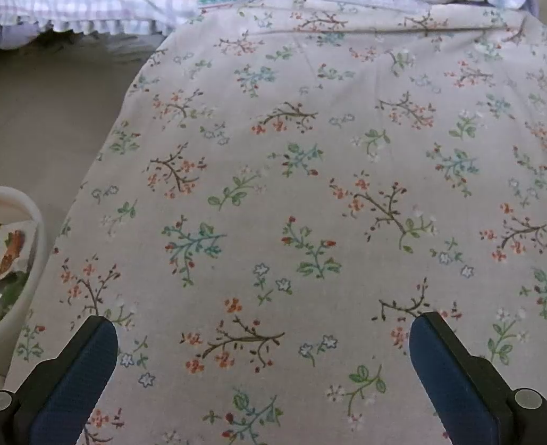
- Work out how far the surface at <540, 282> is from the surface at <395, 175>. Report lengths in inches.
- Straight line: 5.2 inches.
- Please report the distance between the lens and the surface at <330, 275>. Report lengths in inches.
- 8.4 inches.
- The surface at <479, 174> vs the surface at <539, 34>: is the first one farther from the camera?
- no
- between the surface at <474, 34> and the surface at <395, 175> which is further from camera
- The surface at <474, 34>.
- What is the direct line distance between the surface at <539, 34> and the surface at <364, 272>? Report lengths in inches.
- ~15.2 inches
